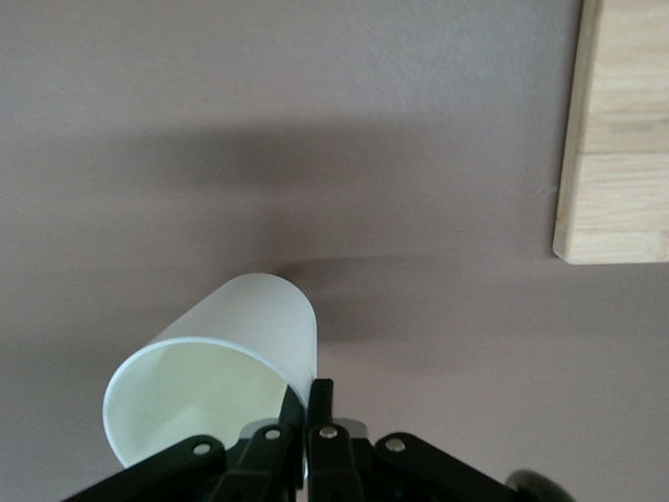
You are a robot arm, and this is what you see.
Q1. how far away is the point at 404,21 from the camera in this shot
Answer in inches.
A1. 7.1 inches

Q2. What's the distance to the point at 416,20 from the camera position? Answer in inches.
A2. 7.1 inches

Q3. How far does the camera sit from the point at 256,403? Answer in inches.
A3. 7.5 inches

